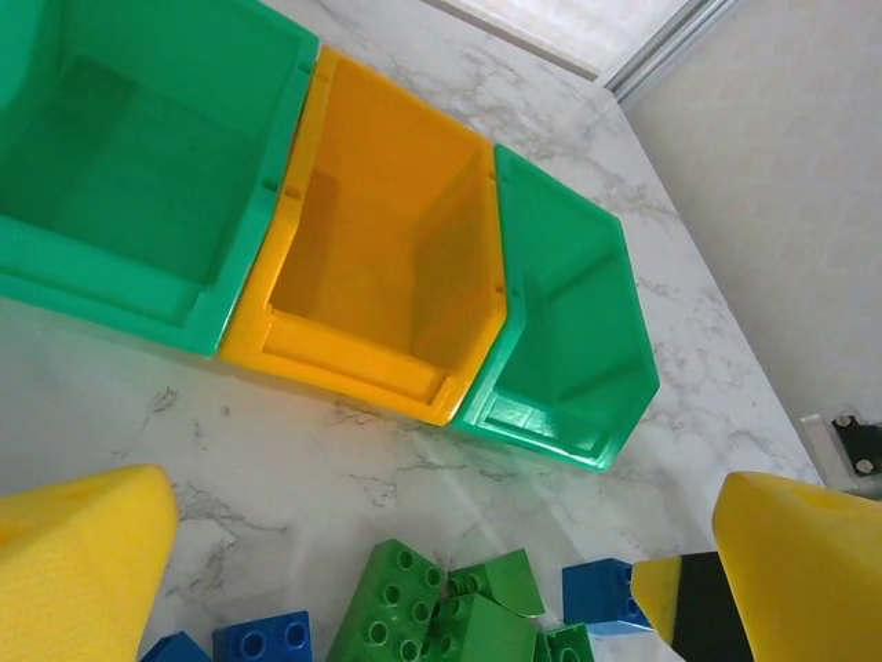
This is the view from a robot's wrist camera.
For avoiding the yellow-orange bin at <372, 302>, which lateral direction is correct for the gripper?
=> Right
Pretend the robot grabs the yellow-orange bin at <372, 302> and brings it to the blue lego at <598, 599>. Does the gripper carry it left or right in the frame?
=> Right
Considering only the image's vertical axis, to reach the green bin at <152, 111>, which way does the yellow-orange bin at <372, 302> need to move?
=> Up
